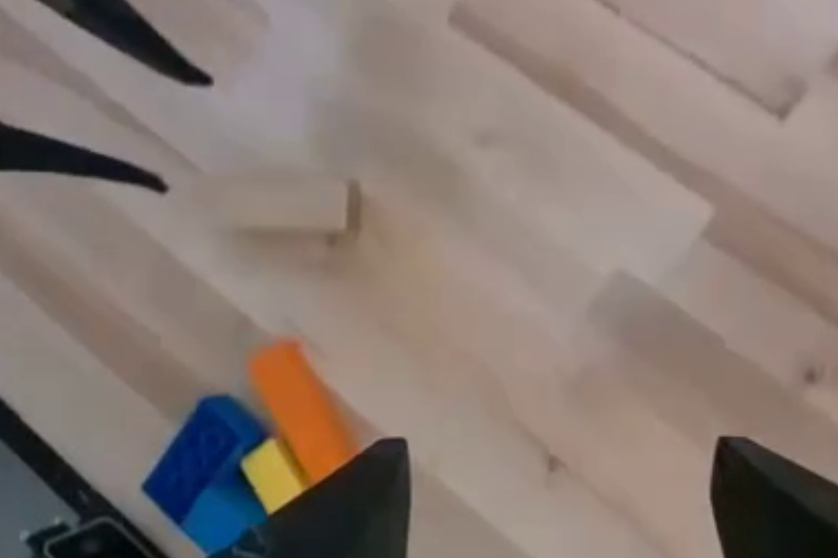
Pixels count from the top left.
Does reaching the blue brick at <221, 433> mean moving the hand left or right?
left
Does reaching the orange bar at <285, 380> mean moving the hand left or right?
left
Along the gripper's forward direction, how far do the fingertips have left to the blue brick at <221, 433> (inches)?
~8.9 inches
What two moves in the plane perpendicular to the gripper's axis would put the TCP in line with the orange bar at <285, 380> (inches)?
left 4.9 inches and down 3.2 inches
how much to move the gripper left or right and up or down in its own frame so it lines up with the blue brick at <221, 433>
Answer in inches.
left 6.2 inches and down 4.2 inches
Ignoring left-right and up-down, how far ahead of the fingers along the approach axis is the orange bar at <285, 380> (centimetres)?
~23.3 centimetres
